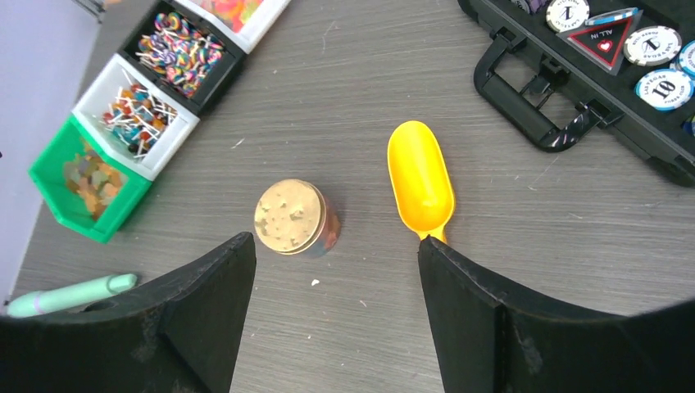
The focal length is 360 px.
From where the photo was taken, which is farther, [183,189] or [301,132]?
[183,189]

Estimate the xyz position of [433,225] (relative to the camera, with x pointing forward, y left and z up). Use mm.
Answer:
(354, -91, -25)

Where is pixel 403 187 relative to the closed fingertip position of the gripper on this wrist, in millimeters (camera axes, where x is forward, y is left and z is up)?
(225, -67, 33)

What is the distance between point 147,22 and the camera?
0.562 meters

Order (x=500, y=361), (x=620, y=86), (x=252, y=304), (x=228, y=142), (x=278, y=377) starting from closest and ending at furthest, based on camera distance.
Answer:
(x=500, y=361) → (x=620, y=86) → (x=278, y=377) → (x=252, y=304) → (x=228, y=142)

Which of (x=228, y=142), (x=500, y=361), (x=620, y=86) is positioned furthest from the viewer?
(x=228, y=142)

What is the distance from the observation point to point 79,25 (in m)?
0.764

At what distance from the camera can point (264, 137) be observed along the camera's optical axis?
51.2cm

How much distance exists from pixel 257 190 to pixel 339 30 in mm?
260

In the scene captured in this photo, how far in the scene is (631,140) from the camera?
1.076 feet

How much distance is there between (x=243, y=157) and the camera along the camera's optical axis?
0.517 metres

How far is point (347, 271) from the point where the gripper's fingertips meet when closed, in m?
0.277

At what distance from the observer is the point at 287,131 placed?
0.501 meters

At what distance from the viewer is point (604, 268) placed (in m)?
0.331

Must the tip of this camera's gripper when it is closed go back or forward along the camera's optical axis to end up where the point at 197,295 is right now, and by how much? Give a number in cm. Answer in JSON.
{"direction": "back", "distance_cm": 5.9}

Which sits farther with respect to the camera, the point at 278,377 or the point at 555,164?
the point at 278,377

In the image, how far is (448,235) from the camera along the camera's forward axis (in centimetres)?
38.9

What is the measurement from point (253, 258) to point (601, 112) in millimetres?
344

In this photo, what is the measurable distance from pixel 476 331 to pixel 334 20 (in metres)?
0.529

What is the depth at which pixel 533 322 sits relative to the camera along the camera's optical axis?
0.062 m

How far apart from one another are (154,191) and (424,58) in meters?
0.451

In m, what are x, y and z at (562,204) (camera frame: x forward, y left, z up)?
(0.357, -0.223, -0.003)

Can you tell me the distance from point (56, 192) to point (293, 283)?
1.385 feet

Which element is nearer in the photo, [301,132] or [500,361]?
[500,361]

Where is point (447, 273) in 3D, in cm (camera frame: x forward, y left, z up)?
(10.8, -3.2, -2.2)

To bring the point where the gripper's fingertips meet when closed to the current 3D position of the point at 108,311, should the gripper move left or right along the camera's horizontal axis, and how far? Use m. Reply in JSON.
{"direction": "left", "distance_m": 0.043}

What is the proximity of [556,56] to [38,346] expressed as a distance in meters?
0.421
